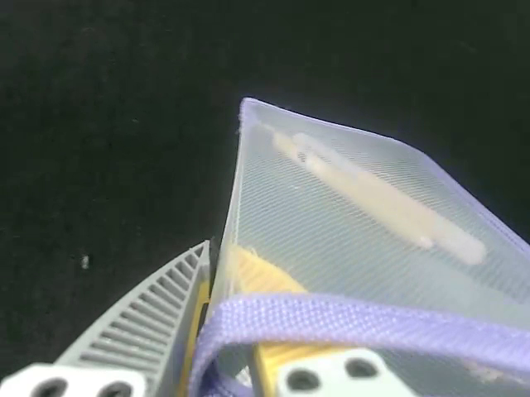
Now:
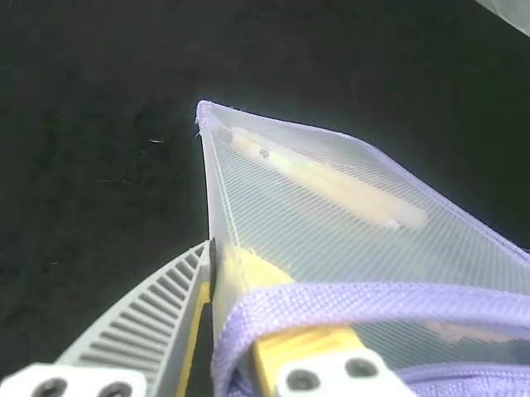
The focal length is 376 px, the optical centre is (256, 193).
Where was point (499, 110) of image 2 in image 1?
out of view
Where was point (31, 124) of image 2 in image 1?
out of view
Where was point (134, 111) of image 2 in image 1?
out of view
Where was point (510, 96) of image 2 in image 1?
out of view
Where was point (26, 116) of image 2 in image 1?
out of view
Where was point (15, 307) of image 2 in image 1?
out of view
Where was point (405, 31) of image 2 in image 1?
out of view
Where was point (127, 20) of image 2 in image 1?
out of view
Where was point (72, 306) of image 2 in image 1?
out of view
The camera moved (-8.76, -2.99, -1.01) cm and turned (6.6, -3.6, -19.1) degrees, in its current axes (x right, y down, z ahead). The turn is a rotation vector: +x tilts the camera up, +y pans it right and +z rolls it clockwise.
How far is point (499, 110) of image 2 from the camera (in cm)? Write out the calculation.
Same point in image 1: out of view, so can't triangulate
Depth ≈ 31.3 cm
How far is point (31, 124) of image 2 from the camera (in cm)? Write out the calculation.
Same point in image 1: out of view, so can't triangulate
Depth ≈ 27.2 cm
